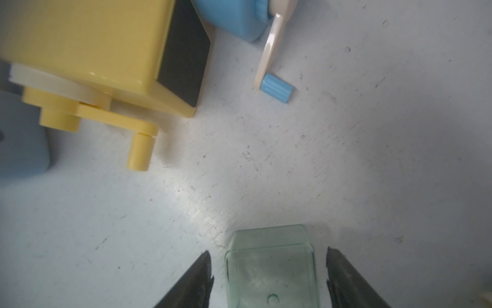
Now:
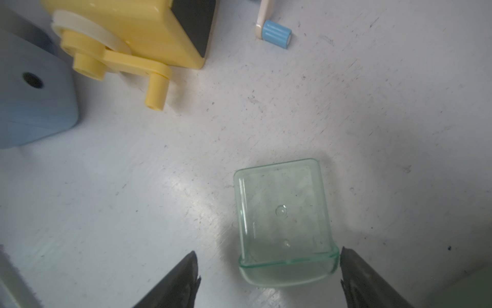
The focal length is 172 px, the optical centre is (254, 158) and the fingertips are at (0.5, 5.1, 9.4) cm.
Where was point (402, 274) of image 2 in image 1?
out of view
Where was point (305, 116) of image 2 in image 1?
[302, 178]
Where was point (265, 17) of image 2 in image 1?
[265, 71]
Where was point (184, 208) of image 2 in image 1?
[170, 267]
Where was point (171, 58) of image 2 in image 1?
[157, 109]
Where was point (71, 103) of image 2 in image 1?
[41, 149]
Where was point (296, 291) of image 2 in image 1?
out of view
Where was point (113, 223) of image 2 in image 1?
[92, 279]
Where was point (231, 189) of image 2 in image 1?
[221, 250]
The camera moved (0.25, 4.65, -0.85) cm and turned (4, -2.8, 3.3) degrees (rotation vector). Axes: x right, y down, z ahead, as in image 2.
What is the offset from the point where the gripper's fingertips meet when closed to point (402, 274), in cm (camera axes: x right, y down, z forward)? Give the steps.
Same point in image 1: out of view, so can't triangulate
Depth ≈ 11.2 cm
Right of the camera ≈ 9.6 cm
Down from the camera ≈ 7.1 cm
From the fingertips = (right, down, depth) − fingertips = (9.6, 7.1, 11.2) − (0.5, 5.1, 9.4) = (9.1, 2.0, 1.8) cm
Between the fingers? no
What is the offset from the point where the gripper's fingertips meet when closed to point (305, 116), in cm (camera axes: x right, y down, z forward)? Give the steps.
Same point in image 1: (302, 178)
Lens distortion: small
Without the rotation = (302, 178) rotated by (-4, 2.8, -3.3) degrees = (313, 188)
Disparity in y = 188 − 116 = 72 px
Pixels from centre = 188 − 158 = 30 px
Depth = (focal length × move down − pixels from centre × move ahead) ÷ disparity = (172 × 4.65 − 30 × (-0.85)) ÷ 72 = (799.8 − (-25.5)) ÷ 72 = 825.3 ÷ 72 = 11.5 cm
Right of the camera ≈ 3.4 cm
Down from the camera ≈ -2.6 cm
From the fingertips = (right, down, depth) − fingertips = (3.4, -2.6, 11.5) − (0.5, 5.1, 9.4) = (2.9, -7.7, 2.1) cm
Between the fingers? no
